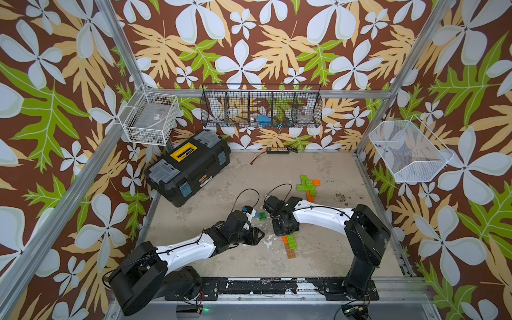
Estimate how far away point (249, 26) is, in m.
0.749
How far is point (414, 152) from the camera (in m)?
0.821
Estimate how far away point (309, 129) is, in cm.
114.8
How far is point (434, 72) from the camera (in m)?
0.738
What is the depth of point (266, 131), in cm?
114.9
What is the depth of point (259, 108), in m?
1.002
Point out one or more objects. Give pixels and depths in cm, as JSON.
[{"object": "lime lego brick held", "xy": [307, 185], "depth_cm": 103.3}, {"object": "lime lego brick", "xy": [302, 187], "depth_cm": 104.5}, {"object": "orange lego brick long", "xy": [309, 198], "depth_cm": 101.5}, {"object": "black wire basket", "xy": [240, 106], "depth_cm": 99.4}, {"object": "black power strip", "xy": [270, 150], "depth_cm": 122.8}, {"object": "black base rail", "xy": [331, 289], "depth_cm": 75.6}]
